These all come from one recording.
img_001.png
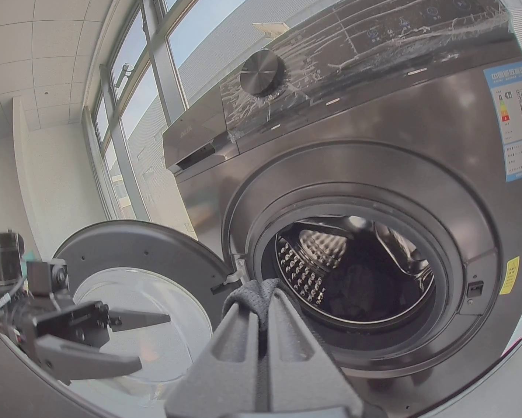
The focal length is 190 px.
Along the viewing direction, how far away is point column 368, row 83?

14.6 centimeters

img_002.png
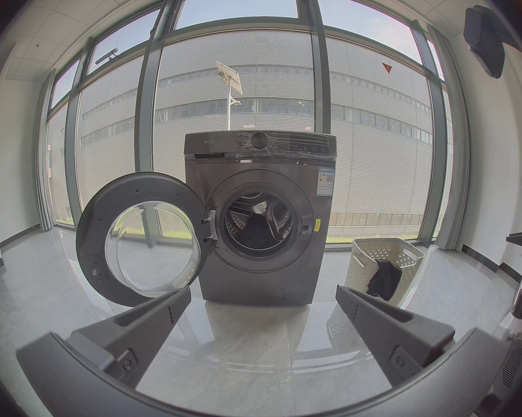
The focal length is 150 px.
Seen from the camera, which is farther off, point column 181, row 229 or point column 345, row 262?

point column 345, row 262

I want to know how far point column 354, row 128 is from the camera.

104.2 centimeters

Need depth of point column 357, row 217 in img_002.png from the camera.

123.3 centimeters

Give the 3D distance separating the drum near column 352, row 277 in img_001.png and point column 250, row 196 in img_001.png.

30.7 centimeters

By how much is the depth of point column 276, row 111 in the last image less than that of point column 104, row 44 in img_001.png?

35.5 centimeters

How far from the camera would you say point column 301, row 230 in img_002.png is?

61.5 centimeters

